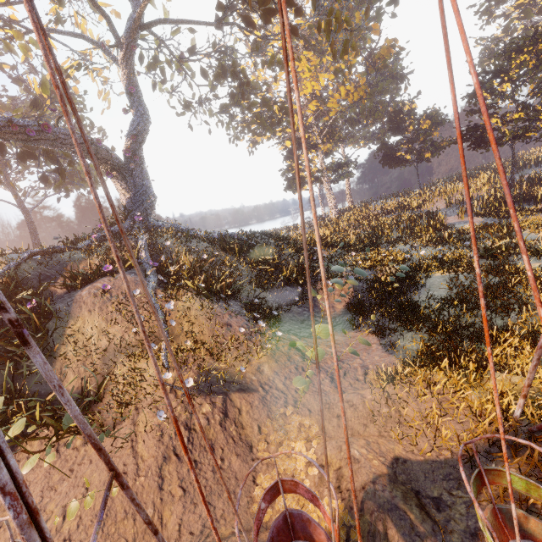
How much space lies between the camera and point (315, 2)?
14281 mm

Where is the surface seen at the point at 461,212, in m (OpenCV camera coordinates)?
(15.09, -4.61, 21.52)

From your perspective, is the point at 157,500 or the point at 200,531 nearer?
the point at 200,531

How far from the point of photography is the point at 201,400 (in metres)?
6.49

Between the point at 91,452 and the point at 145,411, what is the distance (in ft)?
4.80

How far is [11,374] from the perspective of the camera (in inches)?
305

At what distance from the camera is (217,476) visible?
220 inches

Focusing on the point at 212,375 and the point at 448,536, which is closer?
the point at 448,536

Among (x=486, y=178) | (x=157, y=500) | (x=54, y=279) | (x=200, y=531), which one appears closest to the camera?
(x=200, y=531)

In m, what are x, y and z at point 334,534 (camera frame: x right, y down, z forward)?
(0.70, 2.92, 3.00)

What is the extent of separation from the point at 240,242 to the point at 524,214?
1915cm

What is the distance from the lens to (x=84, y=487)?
216 inches

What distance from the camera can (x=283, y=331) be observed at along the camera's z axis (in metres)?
9.59

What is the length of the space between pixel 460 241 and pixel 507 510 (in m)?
15.8

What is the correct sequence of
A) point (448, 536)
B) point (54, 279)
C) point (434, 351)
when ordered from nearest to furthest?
point (448, 536) → point (434, 351) → point (54, 279)

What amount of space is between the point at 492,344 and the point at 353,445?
5471mm

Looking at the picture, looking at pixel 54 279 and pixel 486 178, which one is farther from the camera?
pixel 486 178

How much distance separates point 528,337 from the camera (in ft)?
23.6

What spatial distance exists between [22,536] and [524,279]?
13.4 meters

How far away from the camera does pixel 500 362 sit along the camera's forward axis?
22.0 feet

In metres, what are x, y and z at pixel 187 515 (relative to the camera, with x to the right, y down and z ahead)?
(-1.54, 4.52, 5.01)

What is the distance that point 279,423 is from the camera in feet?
20.9

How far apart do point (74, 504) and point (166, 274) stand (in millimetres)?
7782
